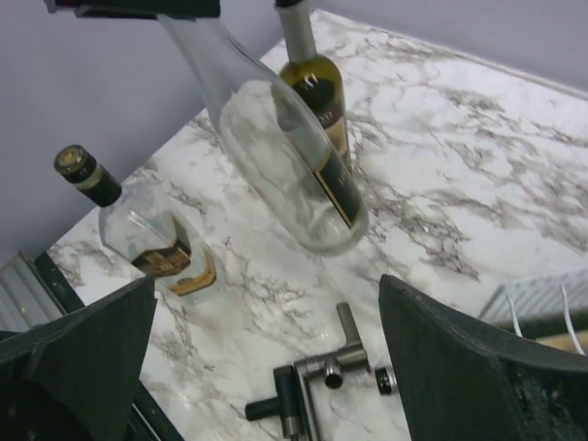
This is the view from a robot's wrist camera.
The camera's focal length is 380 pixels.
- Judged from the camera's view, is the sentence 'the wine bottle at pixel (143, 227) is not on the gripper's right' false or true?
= true
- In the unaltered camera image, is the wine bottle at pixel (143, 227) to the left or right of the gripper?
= left
